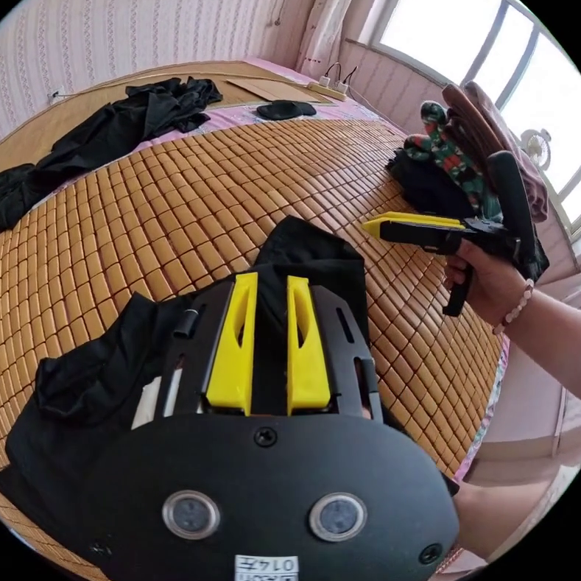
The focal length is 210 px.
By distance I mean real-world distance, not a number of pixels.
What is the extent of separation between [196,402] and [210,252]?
0.268 meters

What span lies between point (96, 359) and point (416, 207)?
755 millimetres

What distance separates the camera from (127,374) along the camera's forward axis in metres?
0.189

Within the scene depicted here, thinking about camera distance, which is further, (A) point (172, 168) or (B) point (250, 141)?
(B) point (250, 141)

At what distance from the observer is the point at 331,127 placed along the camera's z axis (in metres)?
0.604

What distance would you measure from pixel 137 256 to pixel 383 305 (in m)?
0.410

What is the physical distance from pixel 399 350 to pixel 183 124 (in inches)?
28.57

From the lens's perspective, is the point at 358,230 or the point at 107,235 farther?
the point at 358,230

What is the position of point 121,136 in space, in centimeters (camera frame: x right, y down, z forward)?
(-40.3, -36.5, 29.9)

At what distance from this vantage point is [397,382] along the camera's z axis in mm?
296

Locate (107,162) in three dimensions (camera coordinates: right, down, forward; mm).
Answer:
(-421, -290, 297)

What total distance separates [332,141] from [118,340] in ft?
2.421

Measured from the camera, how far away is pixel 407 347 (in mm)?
326

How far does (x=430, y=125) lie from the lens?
38.4 centimetres

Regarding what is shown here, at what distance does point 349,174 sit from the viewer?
48.7 cm

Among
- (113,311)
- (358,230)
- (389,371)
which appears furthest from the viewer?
(358,230)

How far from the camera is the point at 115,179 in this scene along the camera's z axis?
29.0cm

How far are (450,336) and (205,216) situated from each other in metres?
0.539

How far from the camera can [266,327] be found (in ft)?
0.845

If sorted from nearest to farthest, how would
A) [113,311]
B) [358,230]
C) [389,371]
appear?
[113,311] → [389,371] → [358,230]

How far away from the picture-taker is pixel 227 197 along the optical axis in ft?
1.120

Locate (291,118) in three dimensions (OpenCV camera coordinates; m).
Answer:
(0.014, -0.587, 0.559)

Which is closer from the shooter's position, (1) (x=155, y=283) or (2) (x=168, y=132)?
(1) (x=155, y=283)
